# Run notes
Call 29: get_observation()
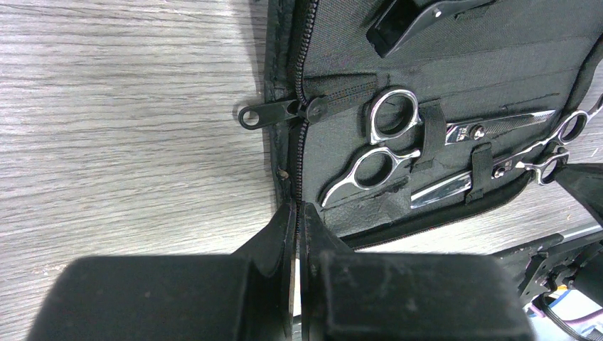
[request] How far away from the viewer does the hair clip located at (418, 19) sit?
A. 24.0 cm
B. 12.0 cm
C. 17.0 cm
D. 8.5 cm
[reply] B. 12.0 cm
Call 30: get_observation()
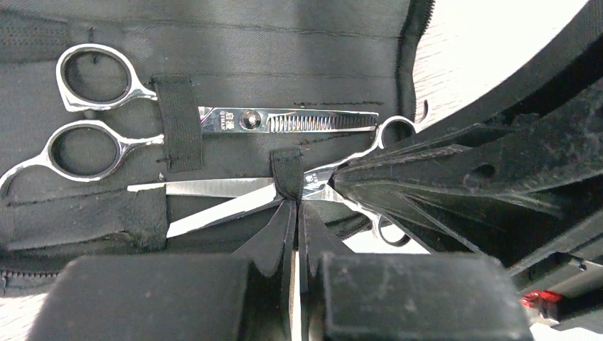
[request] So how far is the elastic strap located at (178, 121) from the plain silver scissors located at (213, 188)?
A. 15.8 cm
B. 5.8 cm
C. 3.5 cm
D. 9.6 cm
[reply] C. 3.5 cm
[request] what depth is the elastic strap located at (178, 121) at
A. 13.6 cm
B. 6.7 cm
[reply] A. 13.6 cm
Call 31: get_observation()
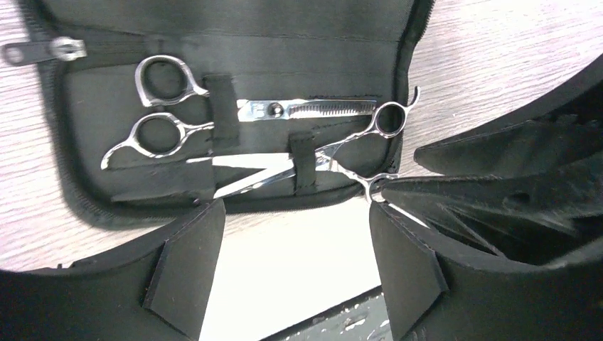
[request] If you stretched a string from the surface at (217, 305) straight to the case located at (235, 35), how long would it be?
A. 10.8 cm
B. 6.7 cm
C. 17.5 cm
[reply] C. 17.5 cm
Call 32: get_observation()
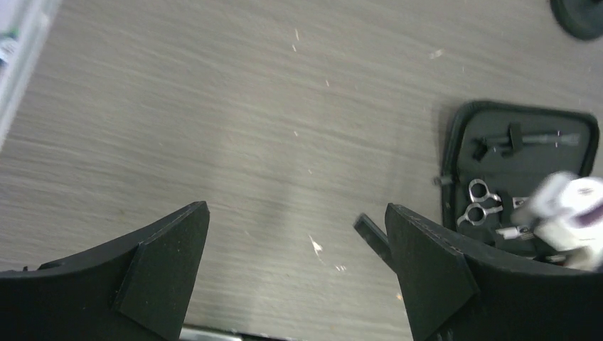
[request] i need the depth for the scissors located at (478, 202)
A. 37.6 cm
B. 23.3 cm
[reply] A. 37.6 cm
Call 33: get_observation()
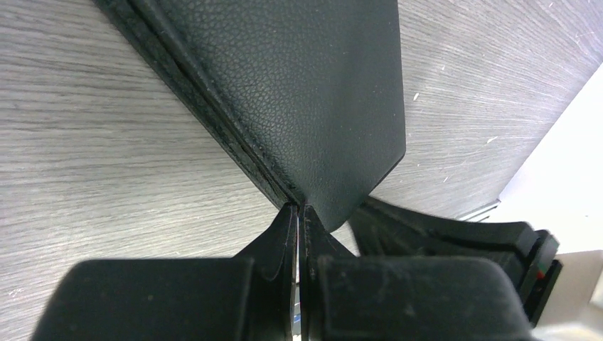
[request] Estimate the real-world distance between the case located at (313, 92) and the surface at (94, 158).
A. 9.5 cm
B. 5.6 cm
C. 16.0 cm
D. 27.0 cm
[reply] A. 9.5 cm
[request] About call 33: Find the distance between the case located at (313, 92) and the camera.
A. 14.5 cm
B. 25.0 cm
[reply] A. 14.5 cm
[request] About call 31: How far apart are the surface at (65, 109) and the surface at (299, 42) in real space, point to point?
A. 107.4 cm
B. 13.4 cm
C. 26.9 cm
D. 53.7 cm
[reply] B. 13.4 cm
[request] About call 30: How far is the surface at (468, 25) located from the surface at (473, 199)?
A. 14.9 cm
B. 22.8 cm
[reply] A. 14.9 cm
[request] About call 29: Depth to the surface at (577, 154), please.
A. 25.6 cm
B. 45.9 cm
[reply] A. 25.6 cm
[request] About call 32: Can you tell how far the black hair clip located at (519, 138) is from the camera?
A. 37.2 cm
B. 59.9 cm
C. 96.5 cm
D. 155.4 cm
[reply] A. 37.2 cm
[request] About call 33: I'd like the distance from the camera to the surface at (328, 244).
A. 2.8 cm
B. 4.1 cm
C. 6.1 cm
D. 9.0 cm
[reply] D. 9.0 cm
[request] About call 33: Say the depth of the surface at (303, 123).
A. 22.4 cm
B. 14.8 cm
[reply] B. 14.8 cm
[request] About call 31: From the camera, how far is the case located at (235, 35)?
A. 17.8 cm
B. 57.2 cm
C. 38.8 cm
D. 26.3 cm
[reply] A. 17.8 cm
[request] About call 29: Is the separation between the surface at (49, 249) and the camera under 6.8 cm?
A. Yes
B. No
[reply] B. No
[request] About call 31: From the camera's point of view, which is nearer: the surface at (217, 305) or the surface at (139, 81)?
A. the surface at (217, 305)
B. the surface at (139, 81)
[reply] B. the surface at (139, 81)
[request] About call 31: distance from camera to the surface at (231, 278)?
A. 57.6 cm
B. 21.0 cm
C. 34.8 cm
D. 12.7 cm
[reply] B. 21.0 cm
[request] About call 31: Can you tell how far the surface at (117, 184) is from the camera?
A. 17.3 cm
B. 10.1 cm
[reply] A. 17.3 cm
